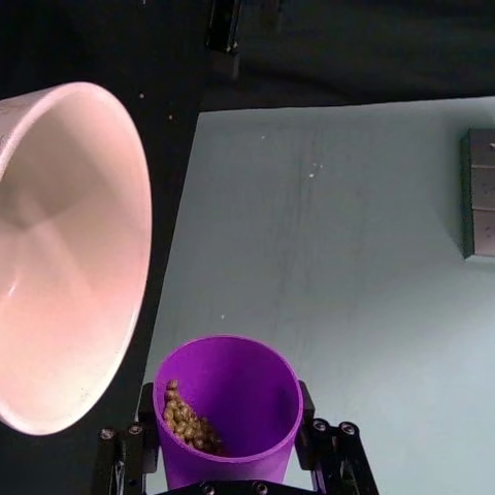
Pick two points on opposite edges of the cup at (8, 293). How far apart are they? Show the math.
True size ≈ 10.1 cm
Edges: (8, 99), (8, 424)
Size in pixels = 424 - 99 = 325 px
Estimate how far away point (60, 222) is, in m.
0.224
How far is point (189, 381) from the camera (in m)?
0.163
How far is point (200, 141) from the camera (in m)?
0.931
